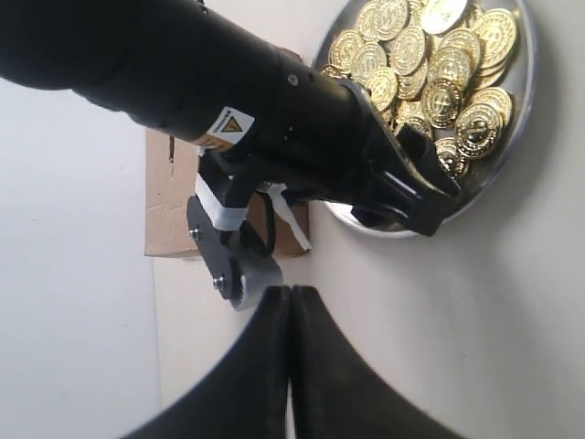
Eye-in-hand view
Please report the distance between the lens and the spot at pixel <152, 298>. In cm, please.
70.3
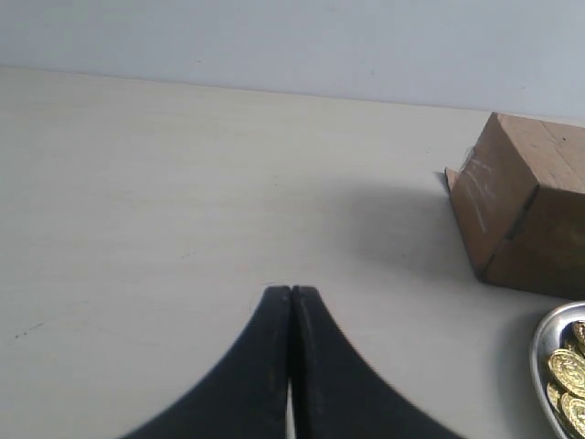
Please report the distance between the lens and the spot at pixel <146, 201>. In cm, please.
42.6
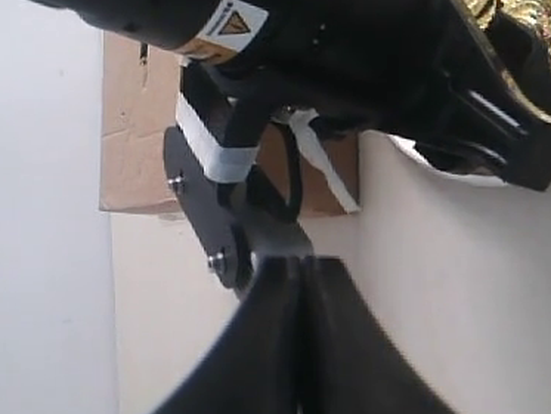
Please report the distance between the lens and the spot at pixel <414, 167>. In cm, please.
38.1
